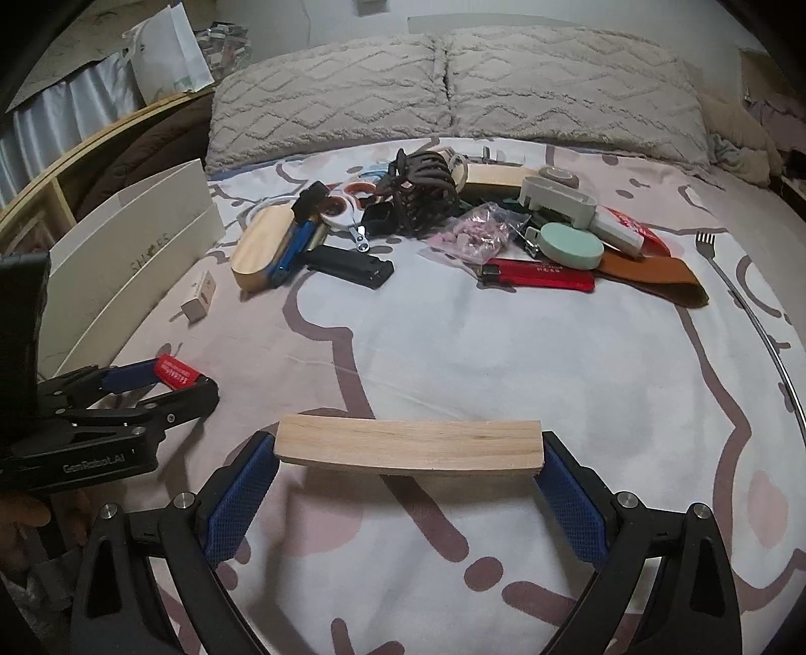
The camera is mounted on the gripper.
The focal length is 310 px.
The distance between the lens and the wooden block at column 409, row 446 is 100 millimeters.
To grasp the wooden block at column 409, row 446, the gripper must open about 19 millimeters.
